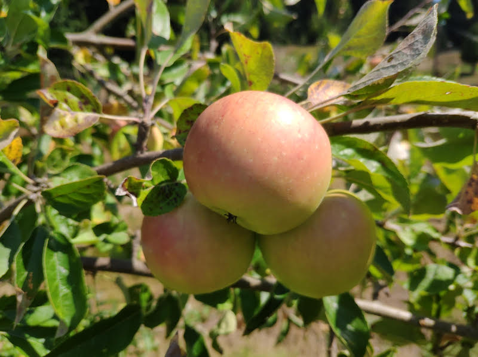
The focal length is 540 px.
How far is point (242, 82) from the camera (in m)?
0.347
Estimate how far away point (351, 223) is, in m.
0.320
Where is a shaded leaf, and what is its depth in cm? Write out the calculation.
Location: (64, 280)
Opposite edges: (55, 233), (74, 326)
Span in the image = sqrt((74 - 55)^2 + (326 - 233)^2) = 95 px
Real span ≈ 5.5 cm
Depth = focal length * real span / span in the image = 540 * 5.5 / 95 = 31.3 cm
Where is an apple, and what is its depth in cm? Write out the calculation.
Location: (258, 160)
Opposite edges: (191, 128), (324, 194)
Span in the image = sqrt((324 - 191)^2 + (194 - 128)^2) = 148 px
Real span ≈ 7.7 cm
Depth = focal length * real span / span in the image = 540 * 7.7 / 148 = 28.1 cm
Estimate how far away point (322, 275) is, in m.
0.317
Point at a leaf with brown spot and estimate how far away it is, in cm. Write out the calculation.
Location: (70, 108)
Opposite edges: (51, 135), (85, 87)
Span in the image = sqrt((85 - 51)^2 + (135 - 87)^2) = 59 px
Real span ≈ 3.7 cm
Depth = focal length * real span / span in the image = 540 * 3.7 / 59 = 33.9 cm
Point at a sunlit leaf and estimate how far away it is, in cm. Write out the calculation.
Location: (400, 57)
Opposite edges: (354, 94), (437, 21)
Span in the image = sqrt((437 - 354)^2 + (94 - 21)^2) = 111 px
Real span ≈ 5.6 cm
Depth = focal length * real span / span in the image = 540 * 5.6 / 111 = 27.2 cm
